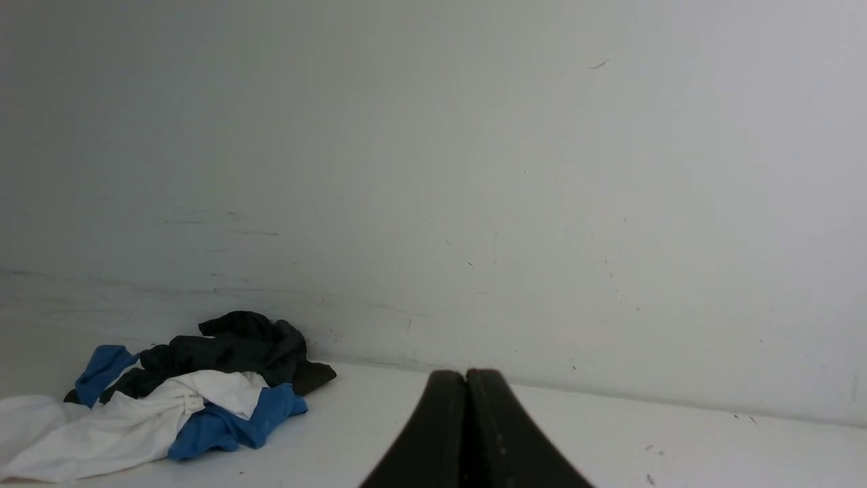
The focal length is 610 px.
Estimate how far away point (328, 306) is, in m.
1.020
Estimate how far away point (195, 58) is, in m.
0.960
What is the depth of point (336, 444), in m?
0.769
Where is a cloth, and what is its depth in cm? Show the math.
Position in the image: (215, 429)
Edges: (173, 443), (306, 405)
Span in the image = √((306 - 173)² + (443 - 405)²) = 138 px
Actual span ≈ 17.1 cm
Distance = focal length · actual span / span in the image = 610 · 17.1 / 138 = 75.6 cm
